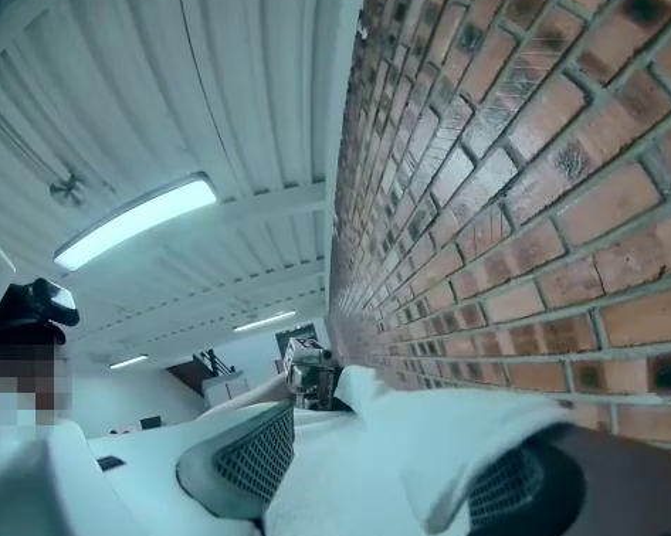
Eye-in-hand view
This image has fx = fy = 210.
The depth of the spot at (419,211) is 46.8cm.
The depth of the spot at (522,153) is 19.8cm.
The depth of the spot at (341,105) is 78.9cm.
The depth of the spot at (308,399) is 34.9cm.
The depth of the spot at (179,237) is 152.5cm.
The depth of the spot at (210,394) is 451.2cm.
